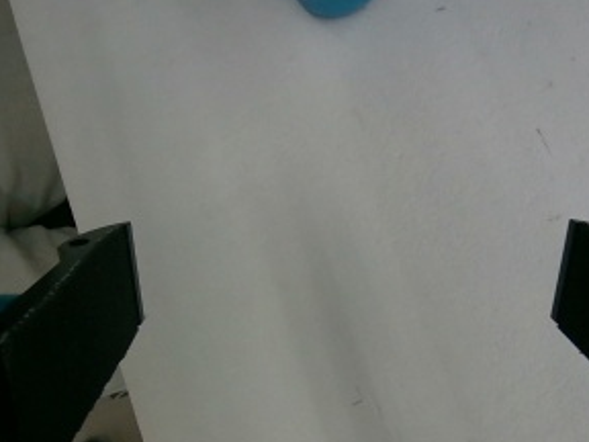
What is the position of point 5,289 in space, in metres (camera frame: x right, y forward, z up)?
(-0.226, 0.348, -0.053)

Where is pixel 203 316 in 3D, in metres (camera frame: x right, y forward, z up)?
(-0.044, 0.219, -0.046)

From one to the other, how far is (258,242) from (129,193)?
0.241 ft

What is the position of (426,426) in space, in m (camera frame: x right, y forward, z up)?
(0.060, 0.204, -0.094)

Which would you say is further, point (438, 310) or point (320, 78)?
point (320, 78)

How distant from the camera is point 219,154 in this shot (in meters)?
0.234

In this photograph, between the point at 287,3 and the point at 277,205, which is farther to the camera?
the point at 287,3

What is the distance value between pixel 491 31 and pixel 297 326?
0.187m

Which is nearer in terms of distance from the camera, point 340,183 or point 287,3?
point 340,183

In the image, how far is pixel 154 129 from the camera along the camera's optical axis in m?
0.239

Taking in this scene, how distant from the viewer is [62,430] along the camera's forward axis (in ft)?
0.230

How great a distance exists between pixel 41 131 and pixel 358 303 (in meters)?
0.337

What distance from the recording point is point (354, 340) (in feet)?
0.697

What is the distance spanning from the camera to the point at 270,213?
226mm

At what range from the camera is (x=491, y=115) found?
22.8 cm

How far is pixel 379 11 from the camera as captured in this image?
0.795 feet

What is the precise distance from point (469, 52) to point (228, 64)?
131mm

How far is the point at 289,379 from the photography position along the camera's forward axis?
0.211 m

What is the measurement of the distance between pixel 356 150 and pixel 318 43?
65 millimetres

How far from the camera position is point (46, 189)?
1.388 feet

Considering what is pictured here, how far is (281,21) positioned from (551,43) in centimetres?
14.6
